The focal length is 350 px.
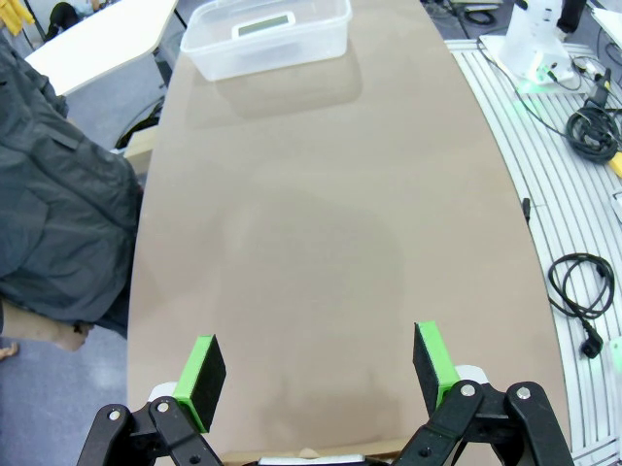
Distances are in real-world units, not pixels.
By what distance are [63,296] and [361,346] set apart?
1.739 feet

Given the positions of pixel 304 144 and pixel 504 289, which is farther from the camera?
pixel 304 144

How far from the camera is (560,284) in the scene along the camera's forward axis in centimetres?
52.2

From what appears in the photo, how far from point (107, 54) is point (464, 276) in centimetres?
114.9

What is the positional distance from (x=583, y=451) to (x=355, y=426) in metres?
0.442

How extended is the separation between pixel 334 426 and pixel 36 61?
5.778 feet

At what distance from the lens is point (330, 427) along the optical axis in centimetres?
38.1

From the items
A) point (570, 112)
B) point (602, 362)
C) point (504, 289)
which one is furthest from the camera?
point (570, 112)

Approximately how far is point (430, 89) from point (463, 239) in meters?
0.289

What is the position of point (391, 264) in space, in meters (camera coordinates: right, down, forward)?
(0.100, 0.033, 0.453)

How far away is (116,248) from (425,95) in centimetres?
63.2

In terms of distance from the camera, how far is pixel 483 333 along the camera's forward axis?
39.8cm

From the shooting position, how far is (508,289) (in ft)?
1.356

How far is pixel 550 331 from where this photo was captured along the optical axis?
0.379 metres

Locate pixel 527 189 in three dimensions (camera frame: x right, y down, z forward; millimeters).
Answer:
(421, -97, 608)

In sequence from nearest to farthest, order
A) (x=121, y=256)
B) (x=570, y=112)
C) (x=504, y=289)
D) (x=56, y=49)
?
(x=504, y=289)
(x=121, y=256)
(x=570, y=112)
(x=56, y=49)

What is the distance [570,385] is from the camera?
0.452 meters

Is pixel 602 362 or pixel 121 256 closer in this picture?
pixel 602 362

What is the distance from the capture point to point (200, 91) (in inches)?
25.74

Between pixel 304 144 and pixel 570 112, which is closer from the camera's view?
pixel 304 144

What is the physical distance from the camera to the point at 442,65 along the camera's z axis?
1.935ft

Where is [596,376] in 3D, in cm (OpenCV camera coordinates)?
(49.9, 24.3, 44.7)

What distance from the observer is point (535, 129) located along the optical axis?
66.3 centimetres
